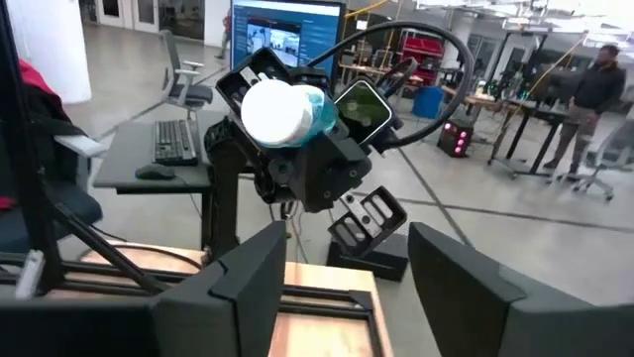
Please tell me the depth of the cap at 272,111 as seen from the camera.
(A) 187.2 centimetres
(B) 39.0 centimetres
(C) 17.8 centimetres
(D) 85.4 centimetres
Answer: C
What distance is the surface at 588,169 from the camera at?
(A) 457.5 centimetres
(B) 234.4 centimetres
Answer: A
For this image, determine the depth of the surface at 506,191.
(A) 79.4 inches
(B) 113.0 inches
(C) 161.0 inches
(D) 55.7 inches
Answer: C
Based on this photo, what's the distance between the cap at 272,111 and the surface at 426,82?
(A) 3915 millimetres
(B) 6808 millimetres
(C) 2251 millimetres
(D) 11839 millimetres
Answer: B
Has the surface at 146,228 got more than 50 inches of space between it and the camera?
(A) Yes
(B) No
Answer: A
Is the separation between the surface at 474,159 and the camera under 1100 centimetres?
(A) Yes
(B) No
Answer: A
